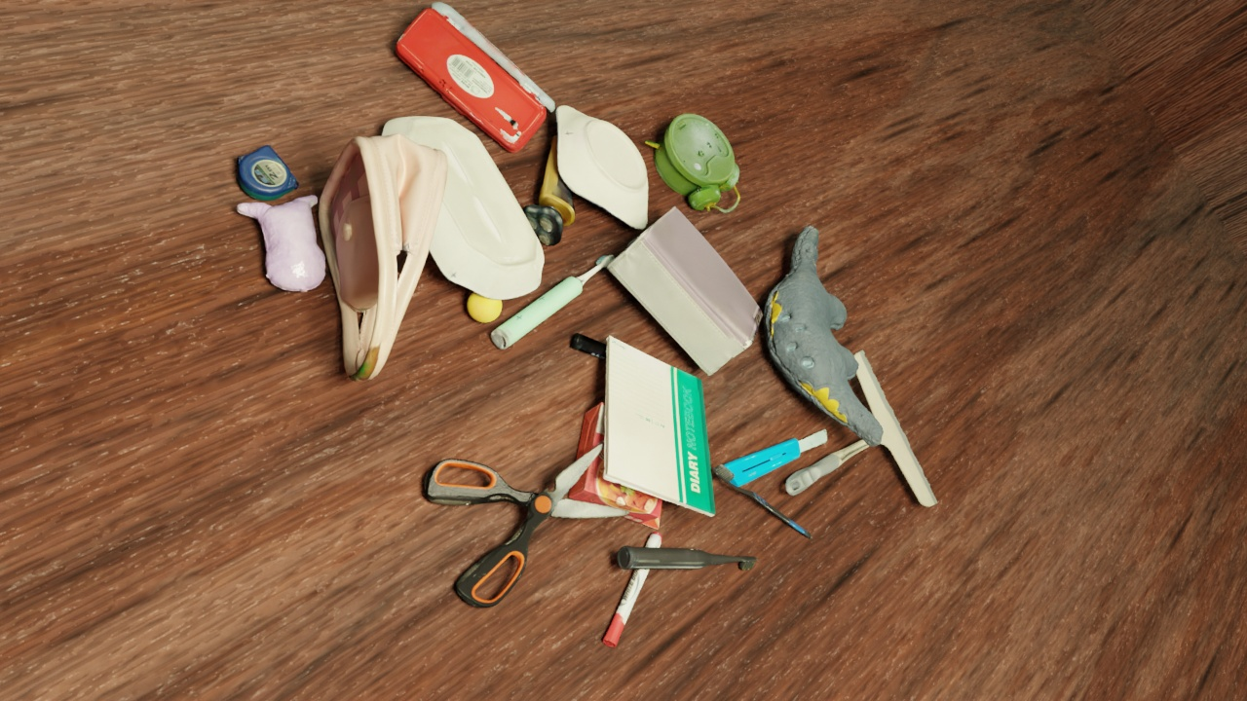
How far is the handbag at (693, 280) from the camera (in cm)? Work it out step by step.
Edges: (638, 236), (745, 350)
Actual size parallel to the image plane ≈ 20.6 cm
Size in the image = sqrt((745 - 638)^2 + (350 - 236)^2) = 156 px
Focal length ≈ 890 px
Depth = focal length * actual size / size in the image = 890 * 20.6 / 156 = 117.5 cm
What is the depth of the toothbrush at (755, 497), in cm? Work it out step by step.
Edges: (715, 466), (807, 538)
Actual size parallel to the image plane ≈ 15.1 cm
Size in the image = sqrt((807 - 715)^2 + (538 - 466)^2) = 117 px
Depth = focal length * actual size / size in the image = 890 * 15.1 / 117 = 114.9 cm
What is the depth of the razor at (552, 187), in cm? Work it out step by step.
Edges: (553, 138), (543, 245)
Actual size parallel to the image plane ≈ 14.0 cm
Size in the image = sqrt((553 - 543)^2 + (245 - 138)^2) = 107 px
Depth = focal length * actual size / size in the image = 890 * 14.0 / 107 = 116.4 cm
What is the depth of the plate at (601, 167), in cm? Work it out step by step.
Edges: (557, 107), (645, 228)
Actual size parallel to the image plane ≈ 20.0 cm
Size in the image = sqrt((645 - 557)^2 + (228 - 107)^2) = 150 px
Depth = focal length * actual size / size in the image = 890 * 20.0 / 150 = 118.7 cm
